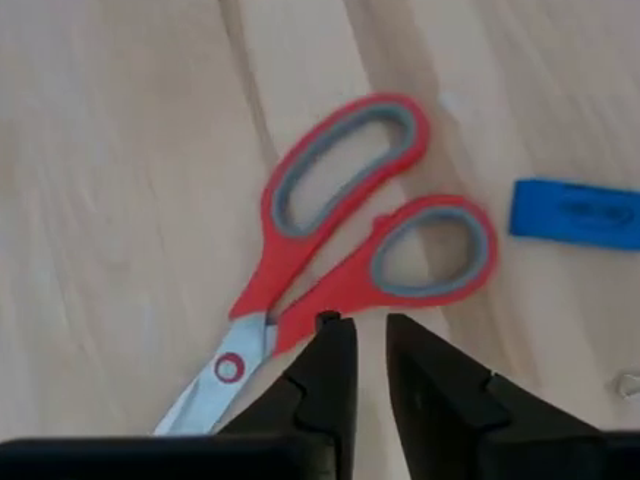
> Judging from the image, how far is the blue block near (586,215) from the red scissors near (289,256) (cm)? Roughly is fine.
11 centimeters
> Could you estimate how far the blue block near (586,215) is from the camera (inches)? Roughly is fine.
7 inches
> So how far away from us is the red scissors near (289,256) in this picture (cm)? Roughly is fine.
18 centimeters
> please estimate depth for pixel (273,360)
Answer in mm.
180 millimeters
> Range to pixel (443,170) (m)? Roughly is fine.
0.18 meters
